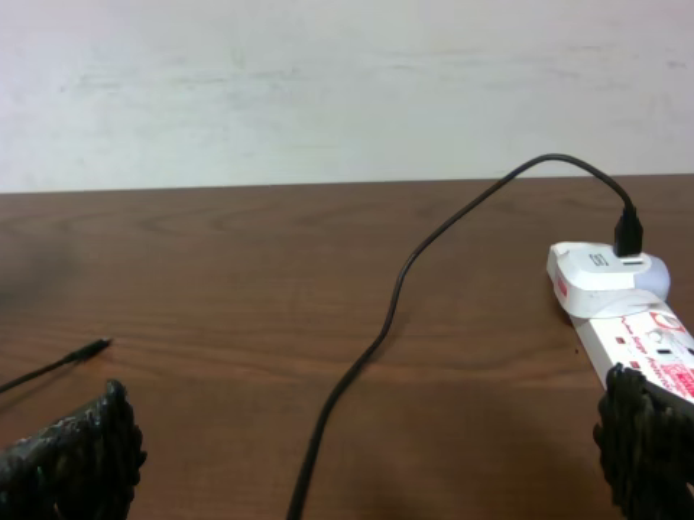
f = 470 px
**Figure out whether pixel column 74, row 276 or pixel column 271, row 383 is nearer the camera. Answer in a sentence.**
In this photo, of pixel column 271, row 383 and pixel column 74, row 276, the one closer to the camera is pixel column 271, row 383.

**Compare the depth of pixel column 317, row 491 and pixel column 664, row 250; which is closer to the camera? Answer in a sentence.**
The nearer to the camera, of pixel column 317, row 491 and pixel column 664, row 250, is pixel column 317, row 491.

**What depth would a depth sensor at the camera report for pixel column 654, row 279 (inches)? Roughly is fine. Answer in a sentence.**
The camera's distance to pixel column 654, row 279 comes out to 12 inches.

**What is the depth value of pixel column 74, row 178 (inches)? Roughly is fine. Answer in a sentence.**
The distance from the camera to pixel column 74, row 178 is 26 inches.

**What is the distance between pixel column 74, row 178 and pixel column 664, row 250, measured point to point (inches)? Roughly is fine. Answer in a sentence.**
The Euclidean distance from pixel column 74, row 178 to pixel column 664, row 250 measures 29 inches.

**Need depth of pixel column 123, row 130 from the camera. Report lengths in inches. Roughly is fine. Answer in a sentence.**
The camera's distance to pixel column 123, row 130 comes out to 24 inches.

